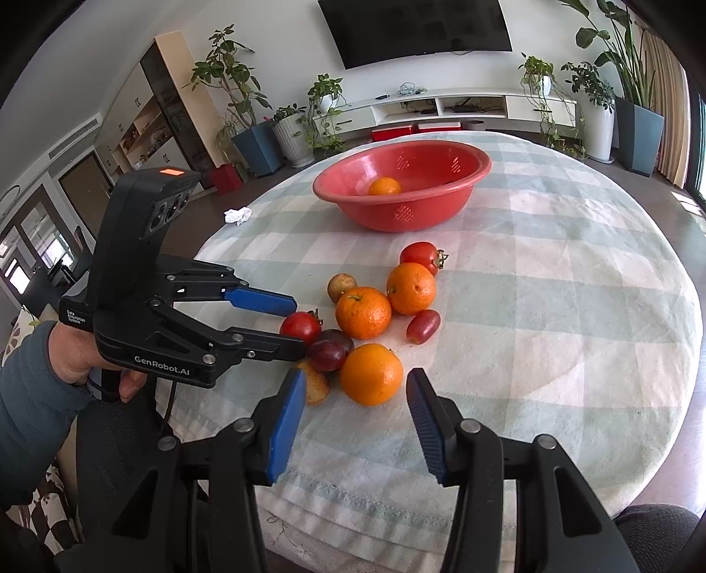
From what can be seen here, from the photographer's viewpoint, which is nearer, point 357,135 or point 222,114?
point 357,135

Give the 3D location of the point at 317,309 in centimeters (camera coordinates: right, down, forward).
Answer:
(-3.1, 0.2, 23.1)

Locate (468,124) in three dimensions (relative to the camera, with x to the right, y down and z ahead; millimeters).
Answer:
(847, -1355, 1540)

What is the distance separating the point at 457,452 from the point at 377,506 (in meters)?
0.083

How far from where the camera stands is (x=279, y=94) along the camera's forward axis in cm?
185.8

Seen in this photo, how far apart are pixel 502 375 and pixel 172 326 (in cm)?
20.5

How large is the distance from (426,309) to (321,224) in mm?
196

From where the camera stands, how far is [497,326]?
6.62 inches

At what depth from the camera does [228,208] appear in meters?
2.137

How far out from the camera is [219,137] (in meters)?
2.239

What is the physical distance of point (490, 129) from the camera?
1619mm

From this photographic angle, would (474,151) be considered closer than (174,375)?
No

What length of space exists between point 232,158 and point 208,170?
45.6cm

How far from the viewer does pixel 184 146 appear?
2396mm

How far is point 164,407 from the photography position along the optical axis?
0.196 metres

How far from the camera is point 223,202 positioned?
7.628 ft

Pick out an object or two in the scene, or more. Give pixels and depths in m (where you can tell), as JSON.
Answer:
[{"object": "green-and-white checked cloth", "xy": [552, 309], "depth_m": 0.160}, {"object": "red colander bowl", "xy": [463, 194]}, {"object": "crumpled white tissue", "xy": [237, 215], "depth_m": 0.407}]

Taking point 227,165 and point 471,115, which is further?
point 227,165
